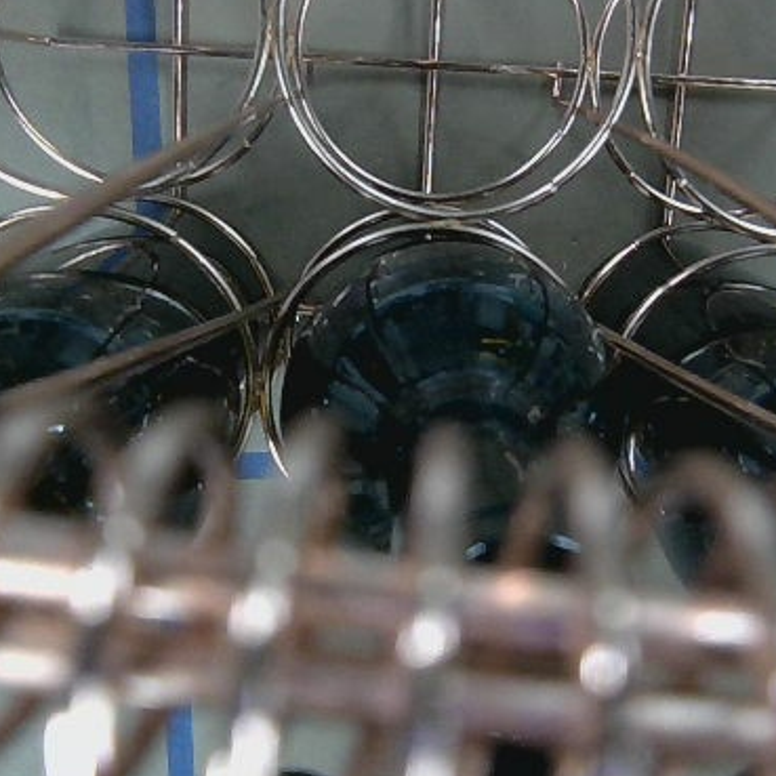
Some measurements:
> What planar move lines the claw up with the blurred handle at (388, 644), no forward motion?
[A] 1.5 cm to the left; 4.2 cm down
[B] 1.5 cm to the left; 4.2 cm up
B
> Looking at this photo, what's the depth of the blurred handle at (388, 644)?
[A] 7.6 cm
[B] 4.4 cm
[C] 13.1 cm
A
